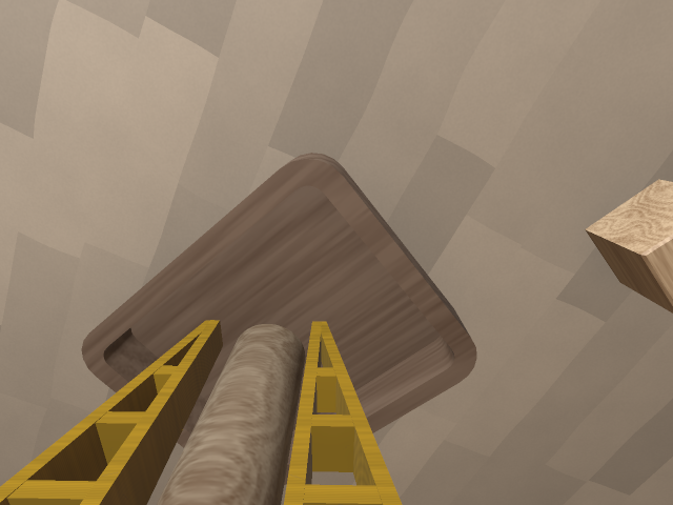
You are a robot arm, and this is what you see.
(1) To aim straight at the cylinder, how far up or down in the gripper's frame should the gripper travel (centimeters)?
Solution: down 0.2 centimeters
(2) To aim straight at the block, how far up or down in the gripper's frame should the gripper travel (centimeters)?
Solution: up 3.5 centimeters
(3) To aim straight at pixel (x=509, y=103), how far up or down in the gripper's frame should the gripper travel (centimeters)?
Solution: up 7.0 centimeters
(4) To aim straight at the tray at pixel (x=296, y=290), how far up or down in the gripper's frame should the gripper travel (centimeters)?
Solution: up 1.1 centimeters
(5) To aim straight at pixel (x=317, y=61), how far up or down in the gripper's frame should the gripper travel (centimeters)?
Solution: up 8.1 centimeters
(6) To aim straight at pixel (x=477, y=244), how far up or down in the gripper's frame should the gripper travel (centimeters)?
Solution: up 2.7 centimeters
